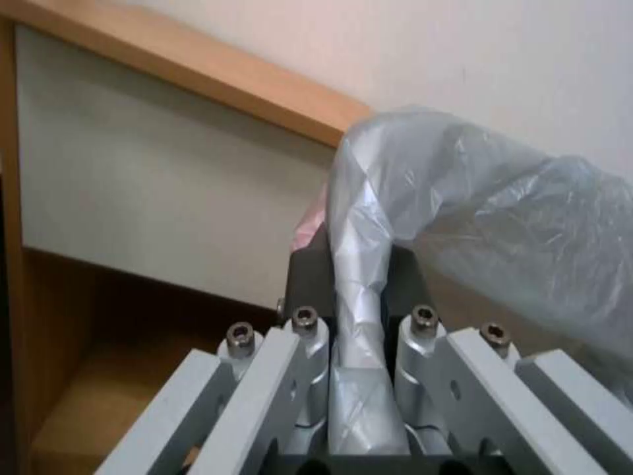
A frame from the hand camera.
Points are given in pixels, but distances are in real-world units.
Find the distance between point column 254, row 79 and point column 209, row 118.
~0.080 meters
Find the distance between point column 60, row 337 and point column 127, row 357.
~0.120 meters
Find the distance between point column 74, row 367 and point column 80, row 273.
~0.112 meters
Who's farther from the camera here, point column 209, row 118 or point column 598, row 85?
Looks like point column 598, row 85.
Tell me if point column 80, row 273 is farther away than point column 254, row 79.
yep
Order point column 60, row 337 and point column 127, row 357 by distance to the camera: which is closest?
Looks like point column 60, row 337.
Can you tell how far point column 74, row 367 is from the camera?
It's about 0.445 meters away.
